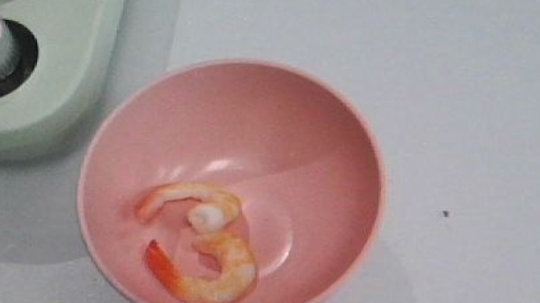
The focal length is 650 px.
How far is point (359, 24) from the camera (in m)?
0.40
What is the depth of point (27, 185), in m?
0.36
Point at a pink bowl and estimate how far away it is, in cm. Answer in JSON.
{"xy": [258, 129], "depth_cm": 33.6}
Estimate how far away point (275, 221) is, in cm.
33.3
